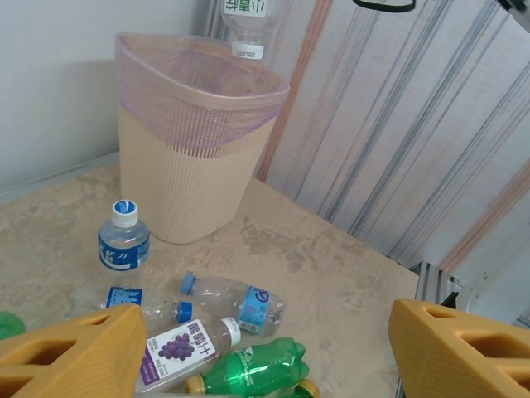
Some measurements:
**Question:** In the photo, does the blue-capped bottle at (x=124, y=234) lie right or left of the green bottle at (x=257, y=371)?
**Answer:** Left.

**Question:** In the robot's view, is the bin at (x=199, y=107) wider than 200 mm? Write 1 for yes and 0 for no.
**Answer:** 1

**Question:** where is the bin at (x=199, y=107) relative to the blue-capped bottle at (x=124, y=234) in camera left/right, up/down, forward/back terms?
**Answer:** Right: 96 mm, up: 161 mm, forward: 1 mm.

**Question:** Considering only the vertical axis of the image, is the green bottle at (x=257, y=371) down or up from the blue-capped bottle at (x=124, y=234)?
**Answer:** Down.

